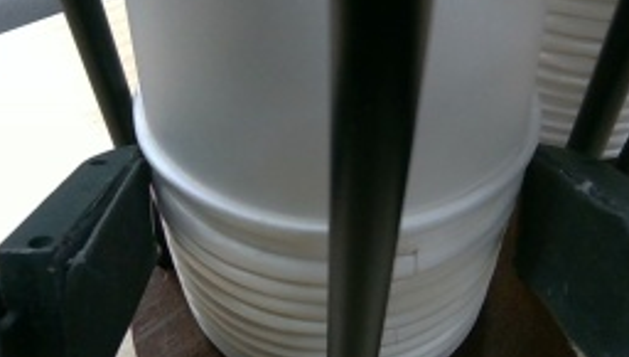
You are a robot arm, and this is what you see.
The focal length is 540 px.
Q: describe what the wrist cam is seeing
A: A stack of nested white cups stands between dark upright rods, with a dark gripper finger on either side. Part of another white ribbed stack shows at the upper right. There's a dark brown surface underneath and a bright pale area on the left.
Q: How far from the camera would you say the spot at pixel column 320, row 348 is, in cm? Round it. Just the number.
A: 8
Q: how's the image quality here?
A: Soft and low-res, with the left background overexposed.
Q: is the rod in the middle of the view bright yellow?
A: No, the middle rod is dark, close to black.
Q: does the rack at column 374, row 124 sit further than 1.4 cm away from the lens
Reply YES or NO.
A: YES
